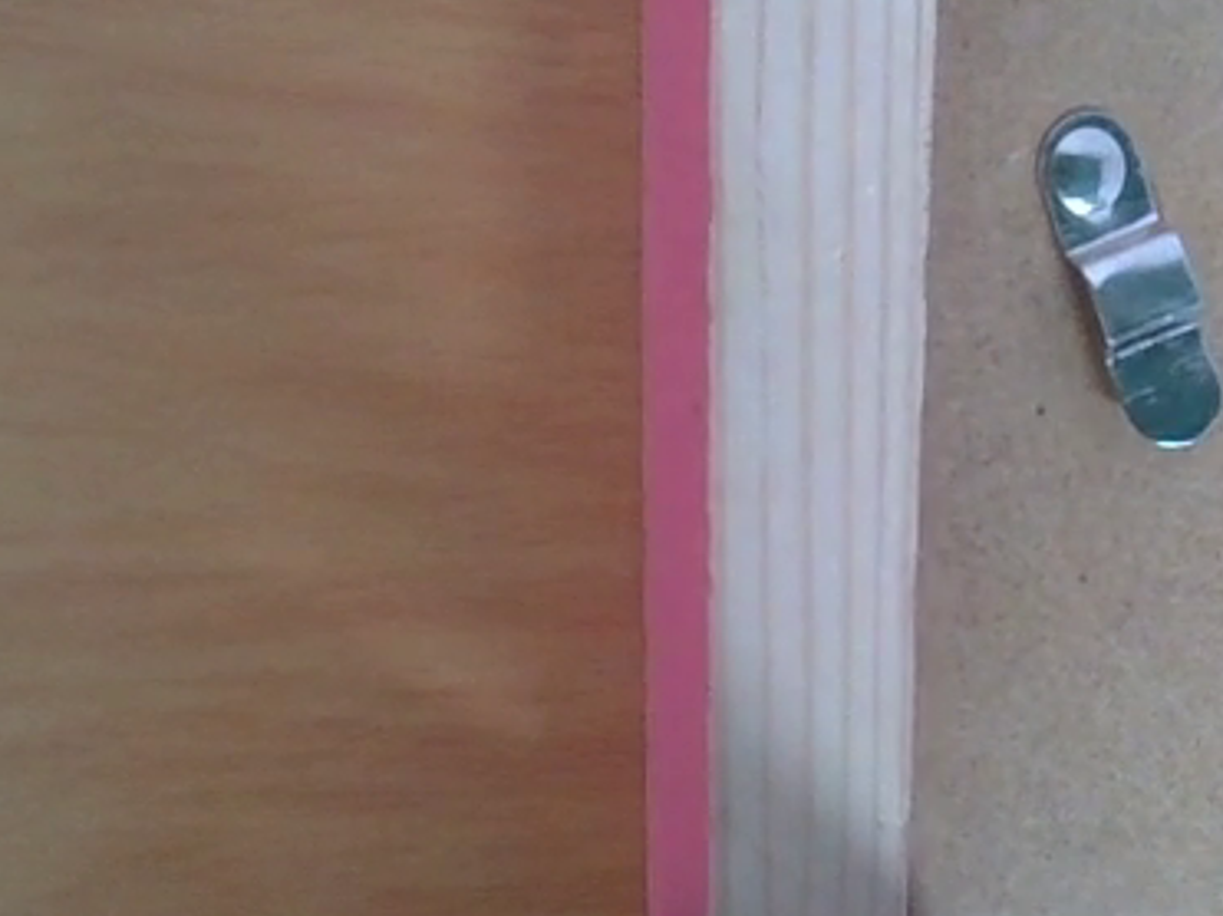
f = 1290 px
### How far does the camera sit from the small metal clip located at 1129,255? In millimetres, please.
That's 106 millimetres.

